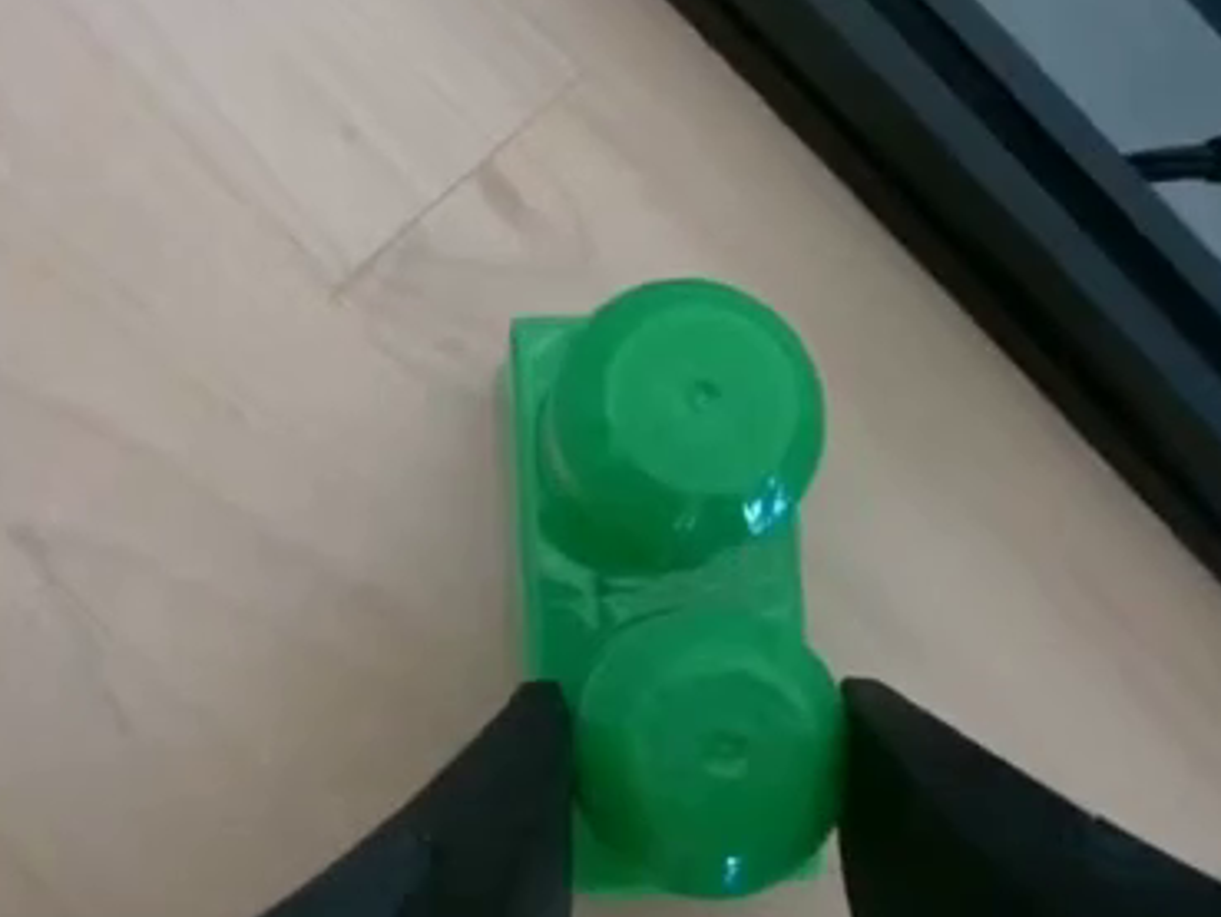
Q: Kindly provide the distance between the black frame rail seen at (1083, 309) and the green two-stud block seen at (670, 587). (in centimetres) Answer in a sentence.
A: The black frame rail seen at (1083, 309) and the green two-stud block seen at (670, 587) sit about 6.4 cm from each other.
